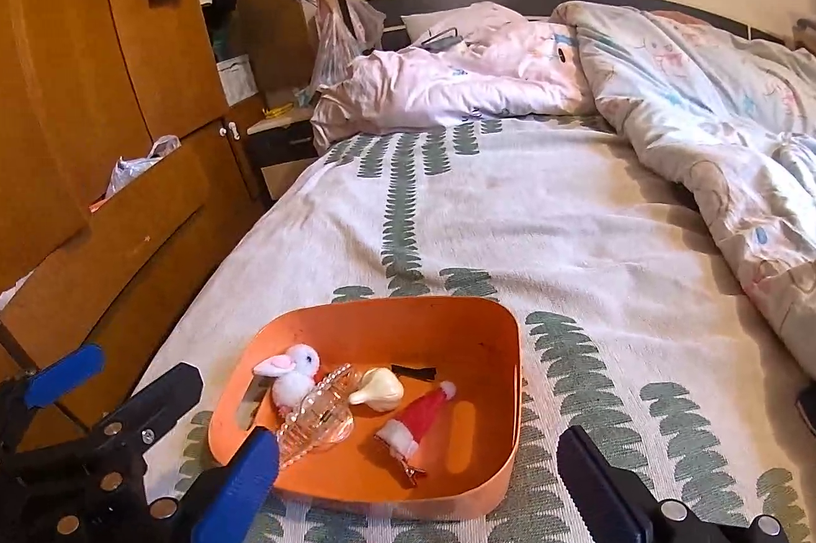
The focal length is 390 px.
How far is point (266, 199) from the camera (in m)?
1.638
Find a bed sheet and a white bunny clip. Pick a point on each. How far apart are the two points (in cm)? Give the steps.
Bed sheet: pixel (645, 344), depth ≈ 27.4 cm
White bunny clip: pixel (293, 369), depth ≈ 29.1 cm
Offset in the image plane ≈ 28.4 cm
Depth offset = 29.1 - 27.4 = 1.7 cm
Straight-line distance = √(offset in the image plane² + depth offset²) = √(28.4² + 1.7²) = 28.5 cm
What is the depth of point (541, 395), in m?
0.259
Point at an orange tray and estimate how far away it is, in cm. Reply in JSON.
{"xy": [470, 339], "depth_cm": 28.4}
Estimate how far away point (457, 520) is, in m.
0.216
